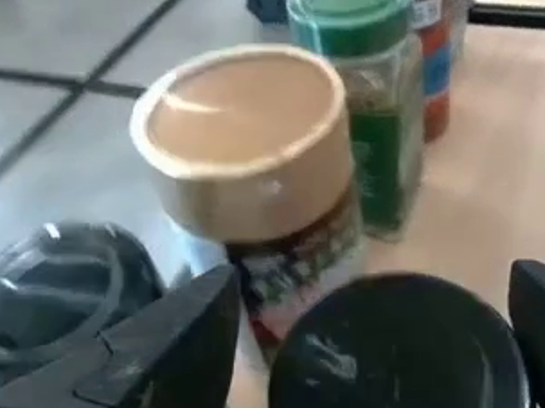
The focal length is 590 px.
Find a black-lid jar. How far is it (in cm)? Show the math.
Position in the image: (402, 385)
Opposite edges: (270, 388), (529, 388)
Apparent size = 529 - 270 = 259 px
Real size ≈ 4.0 cm
Depth = focal length * real size / apparent size = 590 * 4.0 / 259 = 9.1 cm
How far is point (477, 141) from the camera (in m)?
0.295
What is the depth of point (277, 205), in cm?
14.8
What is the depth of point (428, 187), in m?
0.276
